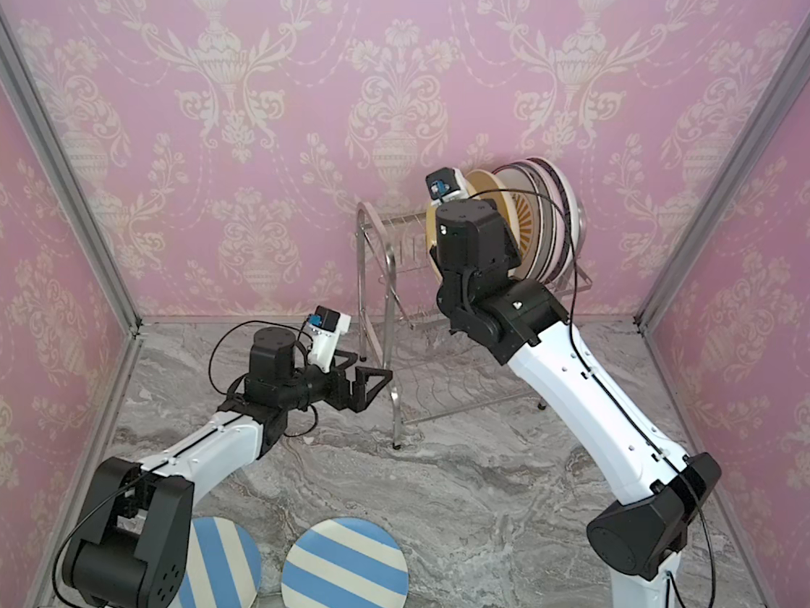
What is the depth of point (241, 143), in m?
0.95
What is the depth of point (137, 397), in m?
1.10
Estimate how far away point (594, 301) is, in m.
1.25
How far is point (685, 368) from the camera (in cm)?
114.3
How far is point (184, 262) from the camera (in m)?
1.15
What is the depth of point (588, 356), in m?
0.53
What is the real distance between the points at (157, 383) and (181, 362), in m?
0.07
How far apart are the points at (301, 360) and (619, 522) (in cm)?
77.4
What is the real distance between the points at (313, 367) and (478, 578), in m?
0.43
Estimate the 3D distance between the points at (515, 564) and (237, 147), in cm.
86.2
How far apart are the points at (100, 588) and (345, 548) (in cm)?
47.2
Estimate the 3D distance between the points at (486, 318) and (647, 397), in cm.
73.0
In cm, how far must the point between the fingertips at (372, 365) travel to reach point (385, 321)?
7.7
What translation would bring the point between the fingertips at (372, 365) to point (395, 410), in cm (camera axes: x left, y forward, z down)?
-4.2, 6.5, 7.8
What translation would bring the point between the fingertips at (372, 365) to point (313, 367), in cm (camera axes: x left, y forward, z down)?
9.1, -7.3, 0.3
